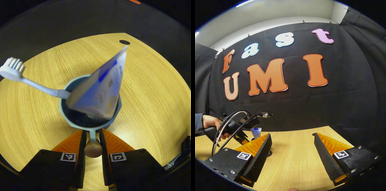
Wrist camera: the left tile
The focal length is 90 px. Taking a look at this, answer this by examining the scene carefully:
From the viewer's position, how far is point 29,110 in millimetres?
217

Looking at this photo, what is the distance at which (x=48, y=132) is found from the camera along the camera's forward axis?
7.56 inches

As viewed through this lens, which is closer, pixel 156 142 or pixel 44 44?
pixel 156 142

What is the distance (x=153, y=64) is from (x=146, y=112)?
0.813 feet

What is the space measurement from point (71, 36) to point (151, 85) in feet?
1.51

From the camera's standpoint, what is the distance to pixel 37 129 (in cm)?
19.4

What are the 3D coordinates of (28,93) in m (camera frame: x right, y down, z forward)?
(-0.250, -0.012, 0.244)

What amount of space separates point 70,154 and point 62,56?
0.38m

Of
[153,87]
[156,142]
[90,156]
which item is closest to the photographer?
[90,156]

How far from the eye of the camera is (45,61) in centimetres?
30.9

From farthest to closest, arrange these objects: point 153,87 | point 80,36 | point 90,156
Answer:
point 80,36 > point 153,87 > point 90,156

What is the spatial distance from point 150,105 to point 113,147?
8.17 inches

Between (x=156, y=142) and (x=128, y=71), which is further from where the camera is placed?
(x=128, y=71)

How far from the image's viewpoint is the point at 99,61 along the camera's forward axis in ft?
0.94

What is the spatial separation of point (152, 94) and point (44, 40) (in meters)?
0.54

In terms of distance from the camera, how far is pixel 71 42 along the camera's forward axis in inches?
14.17

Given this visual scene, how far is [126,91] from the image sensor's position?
23.5 cm

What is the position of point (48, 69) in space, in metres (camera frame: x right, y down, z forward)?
(-0.185, -0.118, 0.283)

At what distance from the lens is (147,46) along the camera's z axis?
34.4 centimetres

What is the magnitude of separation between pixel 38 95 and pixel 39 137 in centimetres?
15.6

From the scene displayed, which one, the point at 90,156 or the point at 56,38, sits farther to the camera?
the point at 56,38

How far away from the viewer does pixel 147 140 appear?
0.17m

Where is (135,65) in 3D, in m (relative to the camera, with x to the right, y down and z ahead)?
(0.152, -0.127, 0.277)
